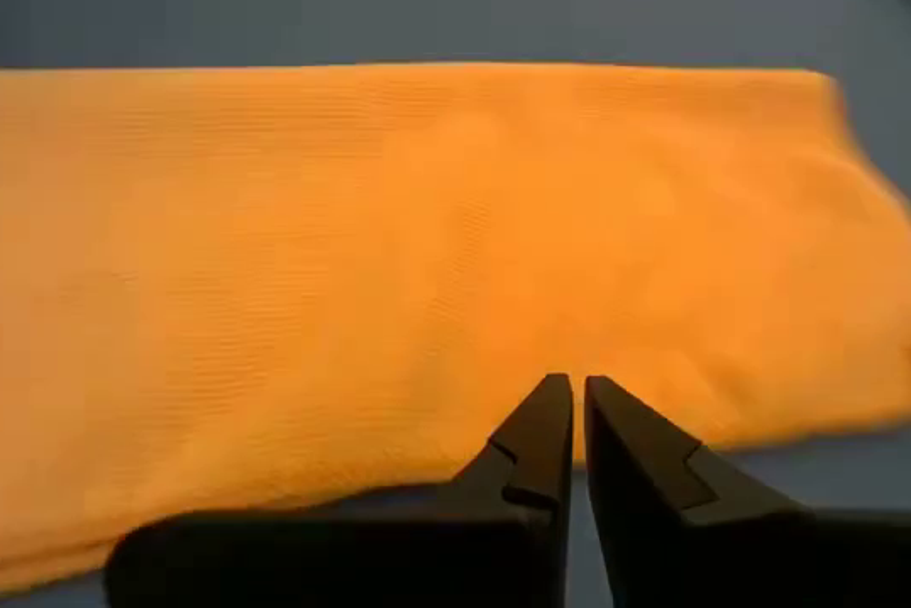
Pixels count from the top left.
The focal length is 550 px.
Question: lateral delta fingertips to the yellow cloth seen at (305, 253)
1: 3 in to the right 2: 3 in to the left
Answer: 2: 3 in to the left

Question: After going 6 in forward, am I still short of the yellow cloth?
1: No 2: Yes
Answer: 1: No

